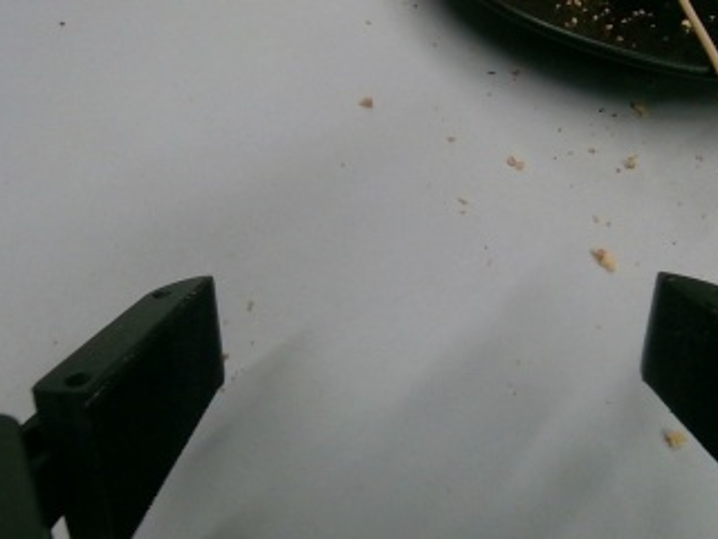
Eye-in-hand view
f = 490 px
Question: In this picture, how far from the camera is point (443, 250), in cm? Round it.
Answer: Point (443, 250) sits 14 centimetres from the camera.

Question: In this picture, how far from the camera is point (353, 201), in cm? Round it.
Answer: Point (353, 201) sits 15 centimetres from the camera.

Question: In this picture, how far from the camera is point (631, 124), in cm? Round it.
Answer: Point (631, 124) sits 17 centimetres from the camera.

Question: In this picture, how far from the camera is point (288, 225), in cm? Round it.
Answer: Point (288, 225) sits 14 centimetres from the camera.

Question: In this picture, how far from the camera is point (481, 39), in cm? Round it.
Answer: Point (481, 39) sits 19 centimetres from the camera.

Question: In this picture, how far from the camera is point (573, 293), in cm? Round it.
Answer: Point (573, 293) sits 13 centimetres from the camera.

